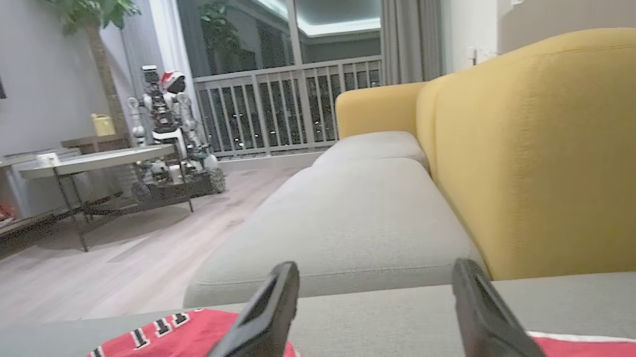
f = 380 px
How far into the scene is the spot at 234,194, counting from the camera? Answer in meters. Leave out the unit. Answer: 3.15
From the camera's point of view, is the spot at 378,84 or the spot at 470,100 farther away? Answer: spot at 378,84
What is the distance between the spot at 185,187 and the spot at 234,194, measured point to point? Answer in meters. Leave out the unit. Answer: 0.35
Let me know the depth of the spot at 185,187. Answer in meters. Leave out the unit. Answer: 3.03
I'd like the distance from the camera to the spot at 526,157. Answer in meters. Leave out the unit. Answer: 0.55
